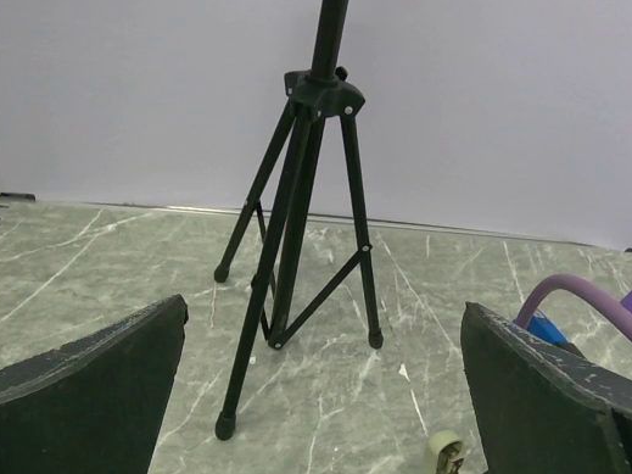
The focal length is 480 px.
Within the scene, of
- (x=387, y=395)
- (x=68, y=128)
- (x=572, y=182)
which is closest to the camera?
(x=387, y=395)

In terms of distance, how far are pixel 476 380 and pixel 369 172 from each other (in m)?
0.654

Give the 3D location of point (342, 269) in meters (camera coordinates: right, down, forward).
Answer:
(0.028, 0.034, 0.490)

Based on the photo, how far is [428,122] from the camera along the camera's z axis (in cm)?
71.9

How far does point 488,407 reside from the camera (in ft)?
0.381

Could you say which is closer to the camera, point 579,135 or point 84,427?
point 84,427

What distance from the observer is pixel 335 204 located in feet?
2.607

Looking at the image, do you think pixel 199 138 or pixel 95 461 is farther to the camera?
pixel 199 138

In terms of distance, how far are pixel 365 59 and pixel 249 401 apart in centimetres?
46.4

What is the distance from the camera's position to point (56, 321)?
1.735 feet

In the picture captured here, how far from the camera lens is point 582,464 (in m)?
0.071

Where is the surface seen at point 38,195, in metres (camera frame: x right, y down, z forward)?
(-0.406, -0.060, 0.717)

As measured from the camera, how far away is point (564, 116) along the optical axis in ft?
2.396

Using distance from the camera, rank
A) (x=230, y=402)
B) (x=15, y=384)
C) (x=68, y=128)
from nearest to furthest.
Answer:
(x=15, y=384) → (x=230, y=402) → (x=68, y=128)

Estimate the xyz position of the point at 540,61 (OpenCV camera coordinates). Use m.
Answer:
(0.323, -0.253, 0.675)

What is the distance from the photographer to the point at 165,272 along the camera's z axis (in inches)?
24.46

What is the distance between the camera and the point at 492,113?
71.9 centimetres

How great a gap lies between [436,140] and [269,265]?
443 millimetres

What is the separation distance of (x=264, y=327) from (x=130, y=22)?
1.317 ft

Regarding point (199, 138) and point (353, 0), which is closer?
point (353, 0)

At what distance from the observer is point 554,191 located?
0.818 m

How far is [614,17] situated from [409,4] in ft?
0.964

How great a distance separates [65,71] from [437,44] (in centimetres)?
48.5
